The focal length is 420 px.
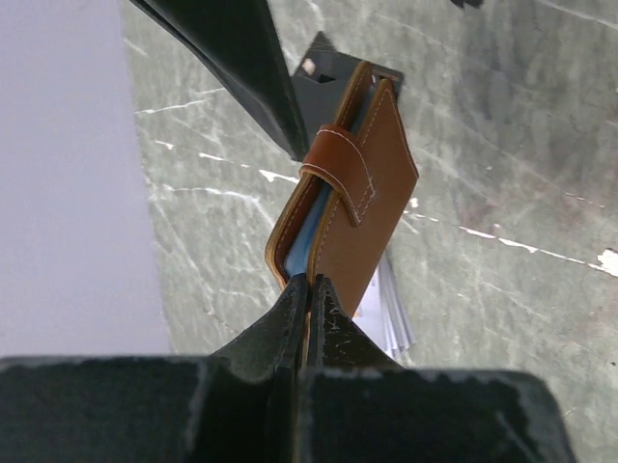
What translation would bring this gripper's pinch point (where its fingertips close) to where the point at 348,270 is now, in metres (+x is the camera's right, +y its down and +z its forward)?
(0.014, -0.002, 0.021)

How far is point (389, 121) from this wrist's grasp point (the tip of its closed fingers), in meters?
0.079

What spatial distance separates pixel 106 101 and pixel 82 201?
136 millimetres

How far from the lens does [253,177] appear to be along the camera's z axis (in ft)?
1.401

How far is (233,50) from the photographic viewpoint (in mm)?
94

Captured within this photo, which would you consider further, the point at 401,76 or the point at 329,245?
the point at 401,76

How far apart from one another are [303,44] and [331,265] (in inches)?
9.39

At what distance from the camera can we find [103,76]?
550 mm

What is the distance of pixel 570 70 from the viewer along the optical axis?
0.678 feet

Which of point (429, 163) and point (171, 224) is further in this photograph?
point (171, 224)

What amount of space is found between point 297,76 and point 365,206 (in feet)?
0.690

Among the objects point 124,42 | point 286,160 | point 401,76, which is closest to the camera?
point 401,76

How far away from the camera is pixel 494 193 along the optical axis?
25.2 centimetres

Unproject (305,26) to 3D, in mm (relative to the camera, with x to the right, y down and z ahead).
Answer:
(-2, -161, 327)

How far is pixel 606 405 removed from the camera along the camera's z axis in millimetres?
235

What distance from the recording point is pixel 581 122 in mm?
209

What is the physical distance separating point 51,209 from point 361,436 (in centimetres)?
62.0

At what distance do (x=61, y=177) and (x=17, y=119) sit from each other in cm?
8.2

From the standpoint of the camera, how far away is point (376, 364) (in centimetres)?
7.4

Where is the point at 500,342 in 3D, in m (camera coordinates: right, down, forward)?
(0.130, 0.076, 0.275)

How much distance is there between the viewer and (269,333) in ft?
0.298

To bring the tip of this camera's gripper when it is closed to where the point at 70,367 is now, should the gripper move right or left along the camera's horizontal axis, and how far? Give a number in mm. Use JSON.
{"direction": "left", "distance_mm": 22}

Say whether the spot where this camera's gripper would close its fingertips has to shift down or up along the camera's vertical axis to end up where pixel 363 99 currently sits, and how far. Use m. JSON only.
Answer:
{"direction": "up", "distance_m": 0.073}

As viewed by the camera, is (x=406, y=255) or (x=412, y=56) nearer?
(x=412, y=56)

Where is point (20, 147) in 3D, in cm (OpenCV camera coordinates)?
(-34.1, -10.0, 50.9)

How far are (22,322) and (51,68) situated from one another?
327 mm

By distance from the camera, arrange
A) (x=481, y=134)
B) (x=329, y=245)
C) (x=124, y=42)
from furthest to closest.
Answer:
(x=124, y=42) > (x=481, y=134) > (x=329, y=245)
